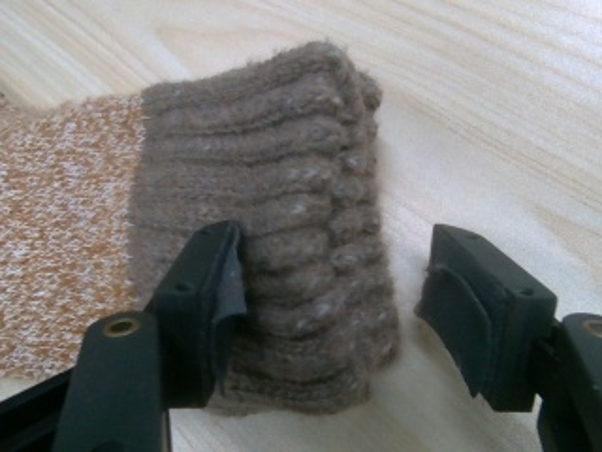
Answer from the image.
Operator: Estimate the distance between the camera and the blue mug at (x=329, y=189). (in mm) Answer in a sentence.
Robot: I can't spot any blue mug.
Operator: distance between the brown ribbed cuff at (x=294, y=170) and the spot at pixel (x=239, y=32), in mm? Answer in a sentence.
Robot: The direct distance between the brown ribbed cuff at (x=294, y=170) and the spot at pixel (x=239, y=32) works out to 98 millimetres.
